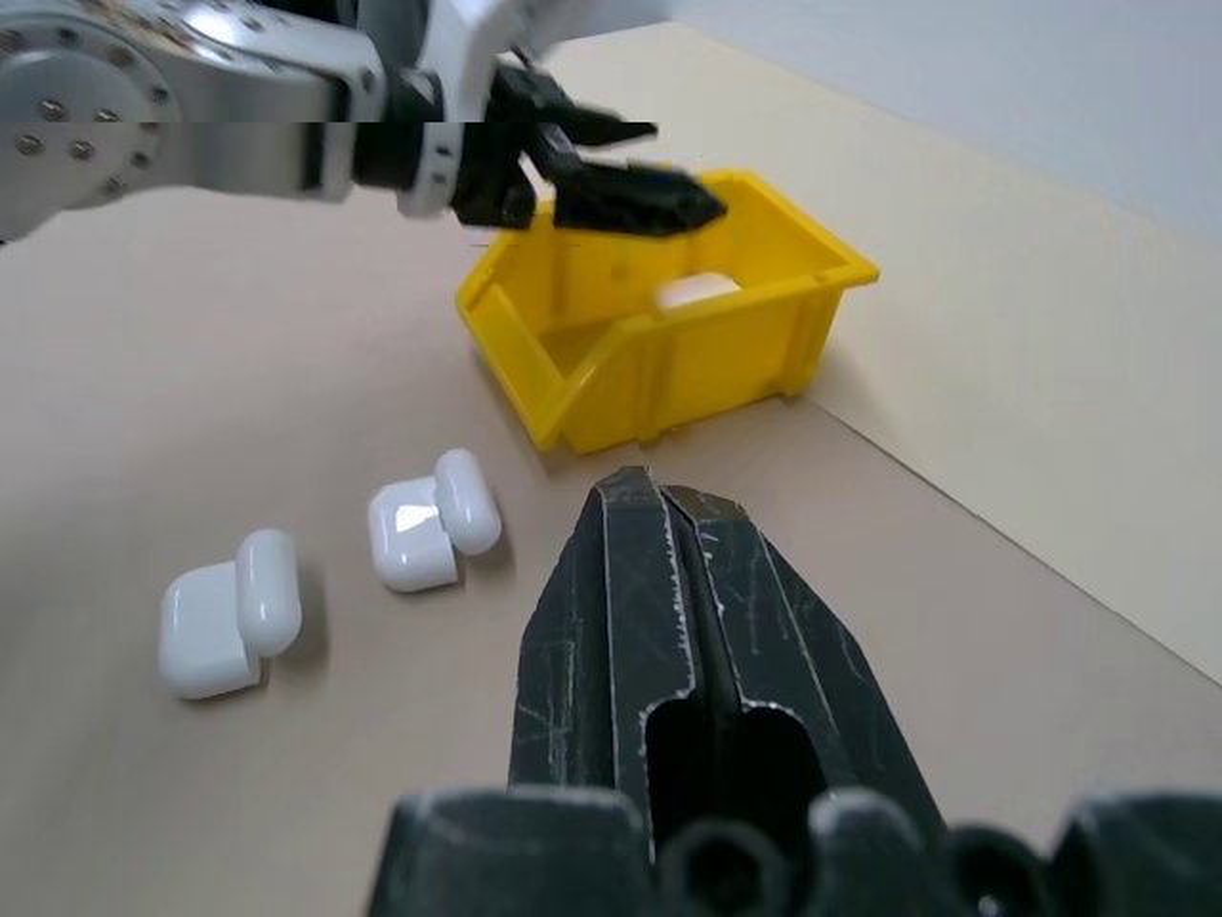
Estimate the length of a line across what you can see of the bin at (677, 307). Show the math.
Physical size ≈ 19.9 cm
Endpoints: (480, 347), (875, 267)
Size in the image = √((875 - 480)² + (347 - 267)²) = 403 px
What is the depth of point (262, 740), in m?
0.254
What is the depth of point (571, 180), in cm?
28.3
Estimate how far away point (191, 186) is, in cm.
25.4
